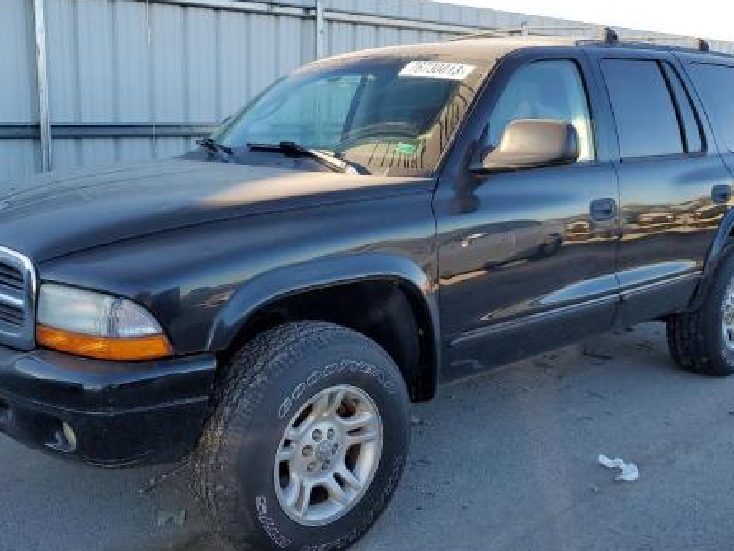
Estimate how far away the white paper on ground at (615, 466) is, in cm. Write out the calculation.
Opposite edges: (597, 460), (639, 477)
Physical span ≈ 21.4 cm
Span in the image = √((639 − 597)² + (477 − 460)²) = 45 px
Focal length ≈ 860 px
Distance from the camera = focal length × physical span / span in the image = 860 × 21.4 / 45 = 409.0 cm
